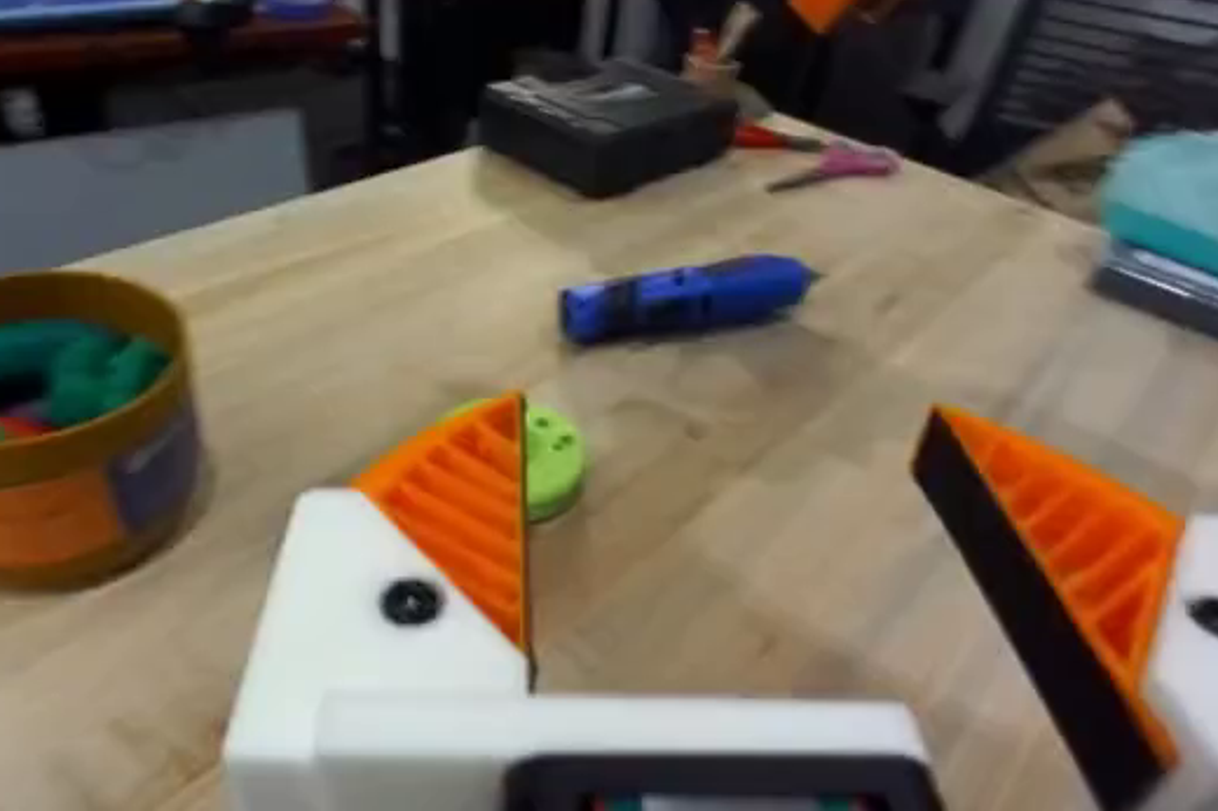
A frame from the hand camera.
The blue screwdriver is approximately 5 centimeters in width.
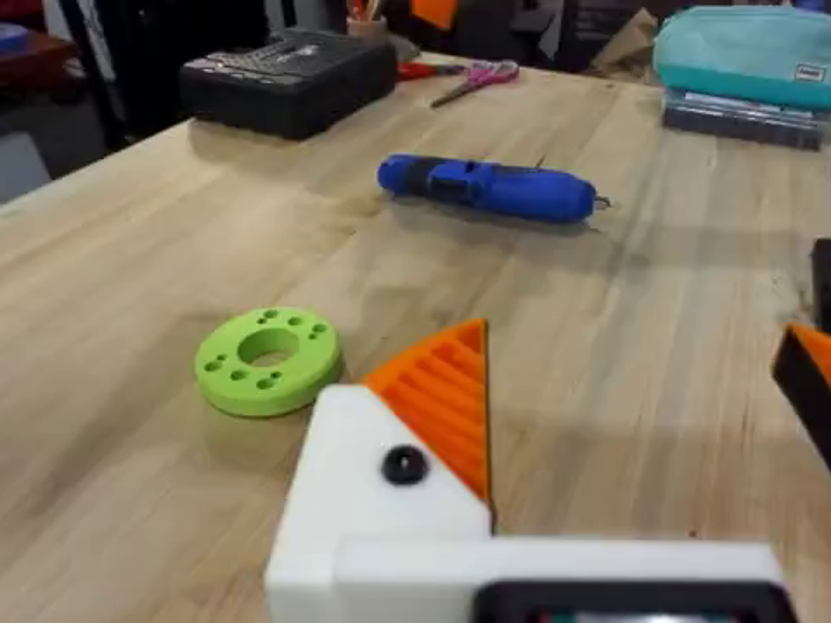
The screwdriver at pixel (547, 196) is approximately 4 centimeters in width.
